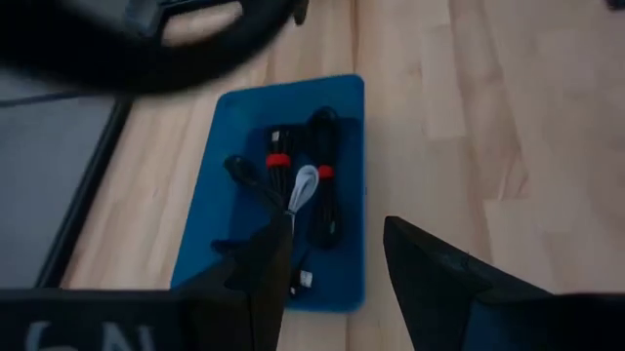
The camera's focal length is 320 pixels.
Horizontally speaking, is the blue bin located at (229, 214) right of the tool tip? -> no
how far ahead along the gripper direction is the blue bin
A rough figure will do. -> 26 cm.
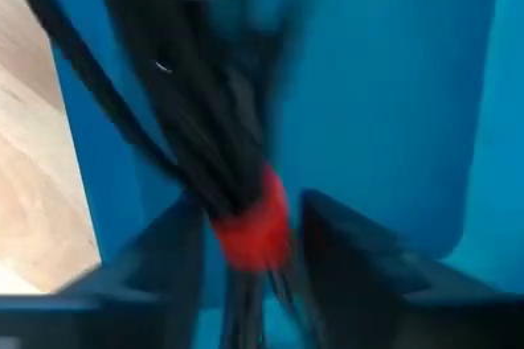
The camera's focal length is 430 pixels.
Horizontally speaking, is the blue bin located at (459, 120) right of the tool tip? -> yes
how far ahead along the gripper direction is the blue bin
A rough figure will do. -> 11 cm.
